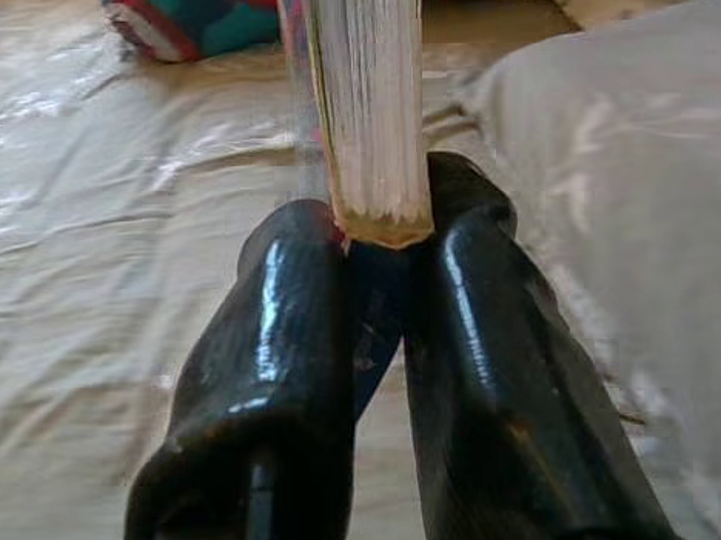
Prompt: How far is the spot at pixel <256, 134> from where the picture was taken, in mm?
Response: 772

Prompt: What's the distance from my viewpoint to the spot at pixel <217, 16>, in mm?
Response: 864

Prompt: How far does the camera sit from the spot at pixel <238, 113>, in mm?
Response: 811

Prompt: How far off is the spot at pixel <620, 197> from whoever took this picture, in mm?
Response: 471

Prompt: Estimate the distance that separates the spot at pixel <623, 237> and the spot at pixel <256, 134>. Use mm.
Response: 480

